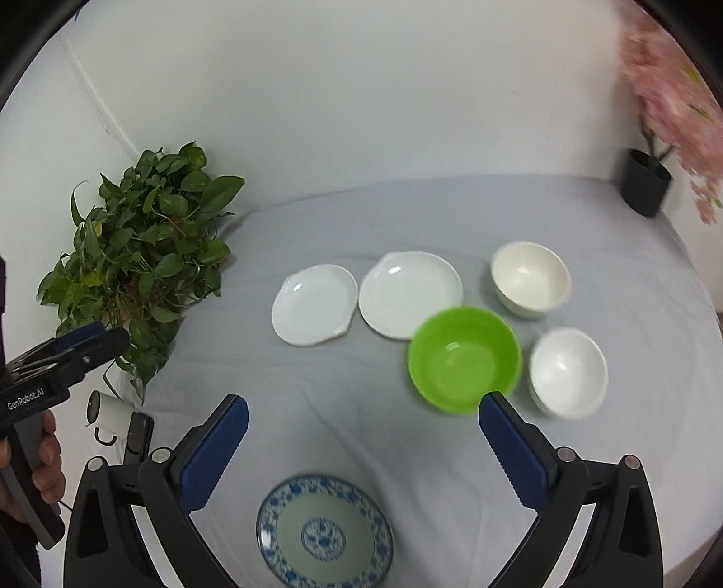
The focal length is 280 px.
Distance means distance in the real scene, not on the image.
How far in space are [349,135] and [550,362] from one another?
1.717 ft

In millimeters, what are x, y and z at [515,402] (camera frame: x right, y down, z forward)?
(182, 105, 276)

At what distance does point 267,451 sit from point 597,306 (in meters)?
0.51

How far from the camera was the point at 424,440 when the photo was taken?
0.29 m

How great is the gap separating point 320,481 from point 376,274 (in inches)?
12.10

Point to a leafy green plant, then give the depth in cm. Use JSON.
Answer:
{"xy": [144, 253], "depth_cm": 45.3}

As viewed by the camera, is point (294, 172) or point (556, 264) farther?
point (294, 172)

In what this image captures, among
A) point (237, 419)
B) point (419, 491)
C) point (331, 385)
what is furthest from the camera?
point (331, 385)

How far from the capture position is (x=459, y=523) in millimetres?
224

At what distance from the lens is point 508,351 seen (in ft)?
0.97

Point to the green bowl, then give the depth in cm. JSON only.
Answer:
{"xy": [464, 359], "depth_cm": 32.0}

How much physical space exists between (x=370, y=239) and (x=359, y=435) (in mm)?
323

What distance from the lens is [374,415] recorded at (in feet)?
1.05

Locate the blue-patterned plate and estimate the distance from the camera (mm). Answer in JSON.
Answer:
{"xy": [324, 533], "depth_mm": 251}

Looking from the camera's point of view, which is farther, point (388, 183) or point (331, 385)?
point (388, 183)

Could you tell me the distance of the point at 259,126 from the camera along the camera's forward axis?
458mm

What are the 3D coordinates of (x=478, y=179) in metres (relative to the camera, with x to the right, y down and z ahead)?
(0.245, -0.274, 0.492)

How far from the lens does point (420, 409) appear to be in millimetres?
309

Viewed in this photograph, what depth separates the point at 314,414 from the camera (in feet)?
1.13

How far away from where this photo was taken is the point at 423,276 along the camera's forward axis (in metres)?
0.41
